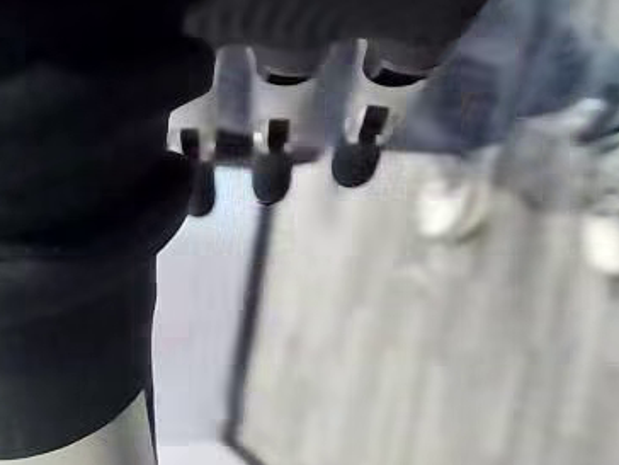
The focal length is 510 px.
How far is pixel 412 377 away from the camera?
92.4cm

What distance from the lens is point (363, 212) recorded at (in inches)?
41.47

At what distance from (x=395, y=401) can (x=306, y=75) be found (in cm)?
89.4

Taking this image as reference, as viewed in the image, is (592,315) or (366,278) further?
(366,278)

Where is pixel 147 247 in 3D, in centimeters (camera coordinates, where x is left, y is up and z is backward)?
(2.2, -0.2, -6.6)

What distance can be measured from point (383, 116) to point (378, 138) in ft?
0.049

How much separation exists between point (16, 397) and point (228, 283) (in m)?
1.248

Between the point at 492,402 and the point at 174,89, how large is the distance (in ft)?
2.756

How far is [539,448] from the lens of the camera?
2.432 ft

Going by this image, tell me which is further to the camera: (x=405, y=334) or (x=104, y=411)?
(x=405, y=334)

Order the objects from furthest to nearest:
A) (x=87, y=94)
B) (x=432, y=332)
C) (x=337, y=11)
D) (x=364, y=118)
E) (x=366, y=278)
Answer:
(x=366, y=278), (x=432, y=332), (x=364, y=118), (x=337, y=11), (x=87, y=94)

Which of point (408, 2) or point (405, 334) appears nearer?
point (408, 2)

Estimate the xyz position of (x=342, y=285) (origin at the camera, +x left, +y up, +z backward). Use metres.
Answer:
(-0.065, -0.108, -1.086)

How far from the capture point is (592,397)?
0.695m

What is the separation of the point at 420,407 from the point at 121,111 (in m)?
0.933

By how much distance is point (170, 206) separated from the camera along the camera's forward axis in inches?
2.63

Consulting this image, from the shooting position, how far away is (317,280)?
1160 millimetres

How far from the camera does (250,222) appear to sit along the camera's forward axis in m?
1.307

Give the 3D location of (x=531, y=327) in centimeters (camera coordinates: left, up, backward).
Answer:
(-30.0, -13.2, -76.4)

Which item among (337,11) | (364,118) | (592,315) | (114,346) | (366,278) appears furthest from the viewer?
(366,278)

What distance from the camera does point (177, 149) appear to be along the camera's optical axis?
14.8 cm

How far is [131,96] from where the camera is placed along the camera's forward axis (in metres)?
0.049

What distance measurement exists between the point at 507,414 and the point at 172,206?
0.816 metres
